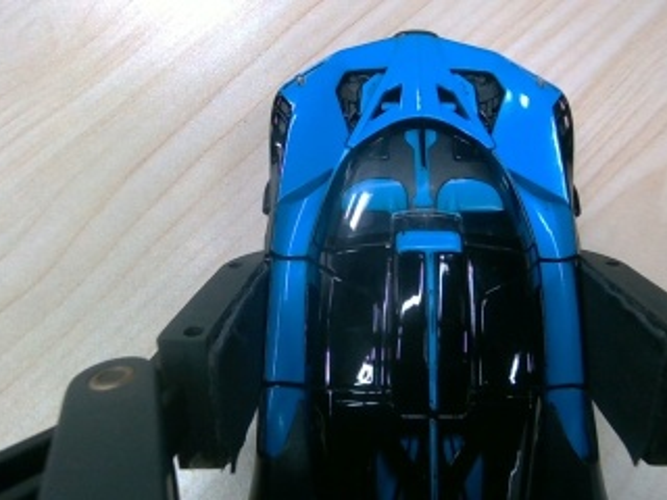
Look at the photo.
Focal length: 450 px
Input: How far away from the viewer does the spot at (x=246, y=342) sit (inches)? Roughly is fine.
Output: 3 in.
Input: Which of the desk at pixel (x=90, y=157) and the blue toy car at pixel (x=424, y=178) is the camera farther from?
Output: The desk.
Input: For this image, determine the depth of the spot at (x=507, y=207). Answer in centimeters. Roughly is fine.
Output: 8 cm.
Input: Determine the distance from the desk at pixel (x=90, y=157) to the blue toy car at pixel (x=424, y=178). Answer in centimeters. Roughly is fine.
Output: 10 cm.
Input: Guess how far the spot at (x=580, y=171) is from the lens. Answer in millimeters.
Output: 121 mm.
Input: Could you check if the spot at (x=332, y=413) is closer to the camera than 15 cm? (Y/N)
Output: Y.
